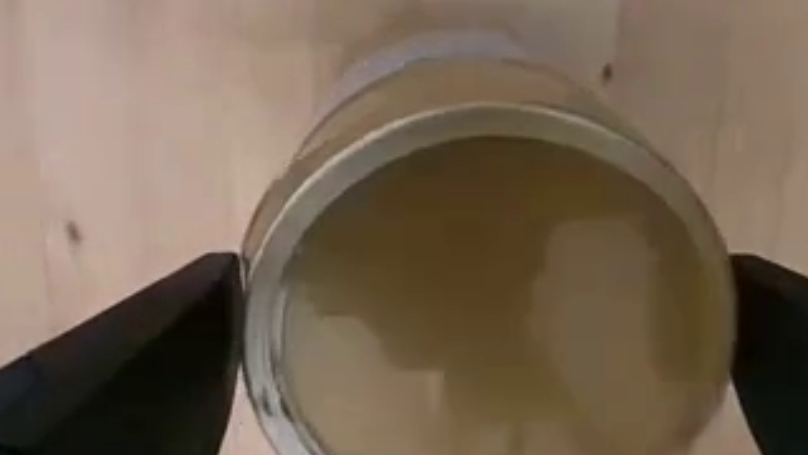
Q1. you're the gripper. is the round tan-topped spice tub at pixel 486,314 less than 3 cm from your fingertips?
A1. yep

